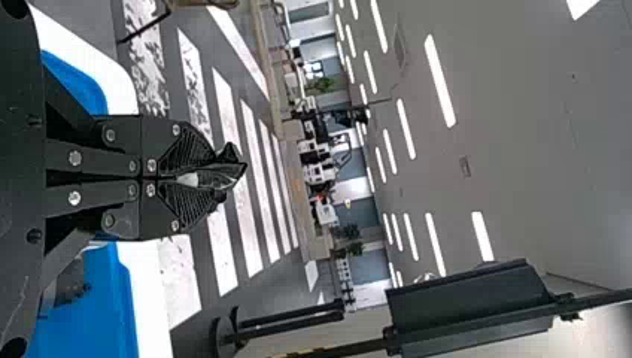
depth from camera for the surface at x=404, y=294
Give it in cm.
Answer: 154.2
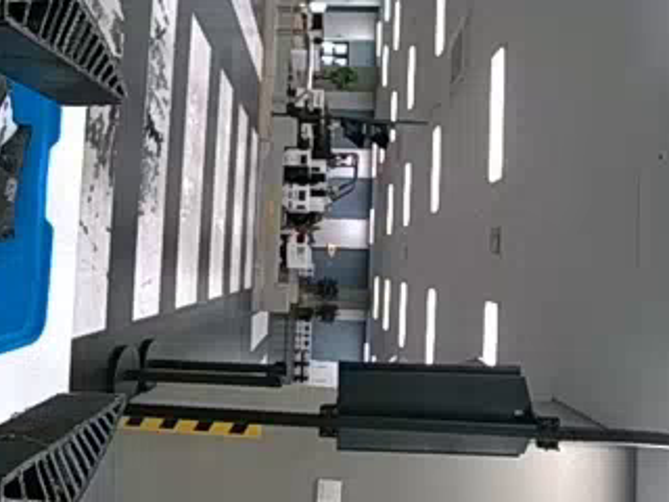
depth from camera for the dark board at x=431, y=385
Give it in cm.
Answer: 171.1
